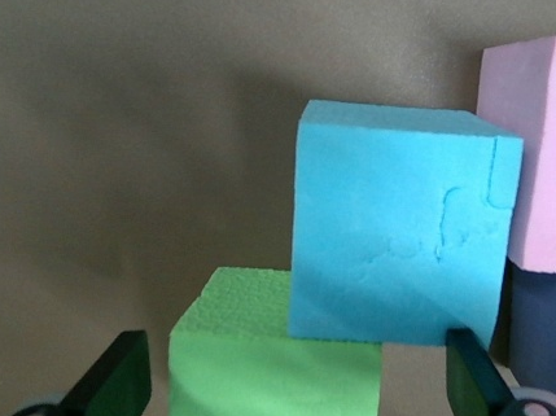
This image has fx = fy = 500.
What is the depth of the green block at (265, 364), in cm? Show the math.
Physical span: about 5.8 cm
Endpoints: (170, 364), (380, 364)
Span in pixels = 380 - 170 = 210 px
Distance = focal length * physical span / span in pixels = 500 * 5.8 / 210 = 13.8 cm
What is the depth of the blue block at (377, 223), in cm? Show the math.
Physical span: about 5.7 cm
Endpoints: (294, 217), (507, 233)
Span in pixels = sqrt((507 - 294)^2 + (233 - 217)^2) = 214 px
Distance = focal length * physical span / span in pixels = 500 * 5.7 / 214 = 13.3 cm
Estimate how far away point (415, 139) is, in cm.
13.1
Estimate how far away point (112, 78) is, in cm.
18.5
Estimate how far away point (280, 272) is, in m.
0.191
